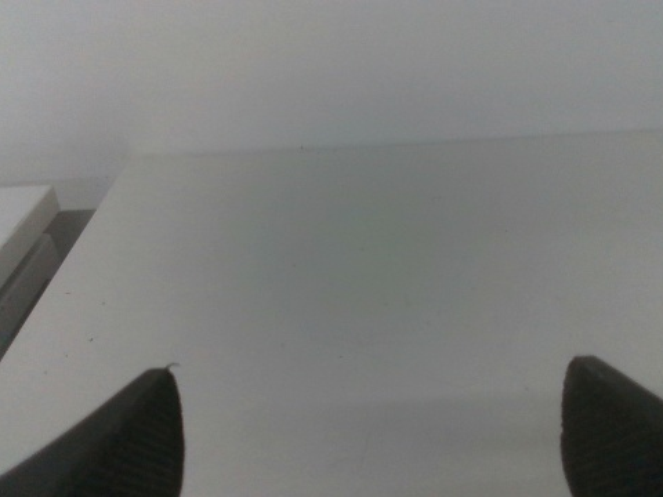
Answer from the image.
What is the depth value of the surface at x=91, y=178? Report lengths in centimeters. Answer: ~64.1 cm.
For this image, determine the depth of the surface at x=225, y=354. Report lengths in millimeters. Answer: ~375 mm.
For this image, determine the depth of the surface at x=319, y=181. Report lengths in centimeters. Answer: ~56.5 cm.
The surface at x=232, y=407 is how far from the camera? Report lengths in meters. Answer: ~0.339 m.
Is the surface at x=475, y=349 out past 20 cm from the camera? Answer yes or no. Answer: Yes.
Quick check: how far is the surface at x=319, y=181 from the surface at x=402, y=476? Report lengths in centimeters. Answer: ~32.1 cm.
